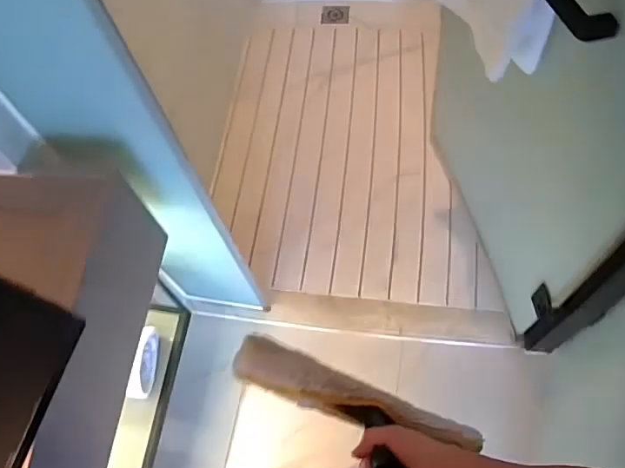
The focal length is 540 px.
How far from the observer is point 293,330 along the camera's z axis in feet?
4.61

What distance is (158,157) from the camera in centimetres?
75.4

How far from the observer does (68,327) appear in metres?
0.58

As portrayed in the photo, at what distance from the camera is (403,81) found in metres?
1.71

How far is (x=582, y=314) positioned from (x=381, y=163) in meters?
0.76

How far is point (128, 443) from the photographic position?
0.99m

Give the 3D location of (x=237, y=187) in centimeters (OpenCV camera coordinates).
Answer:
(-22.6, -14.1, 159.9)

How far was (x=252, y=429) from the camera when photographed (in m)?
1.27

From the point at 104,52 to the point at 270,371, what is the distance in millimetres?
417

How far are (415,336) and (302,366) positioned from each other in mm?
784

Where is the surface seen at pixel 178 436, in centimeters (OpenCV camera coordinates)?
(-32.9, 52.7, 128.1)

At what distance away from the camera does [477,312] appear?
4.518 feet

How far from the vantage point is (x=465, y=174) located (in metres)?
1.50

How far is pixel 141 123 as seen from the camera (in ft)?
2.22

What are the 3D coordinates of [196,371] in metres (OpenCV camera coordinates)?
(-0.293, 0.361, 1.340)
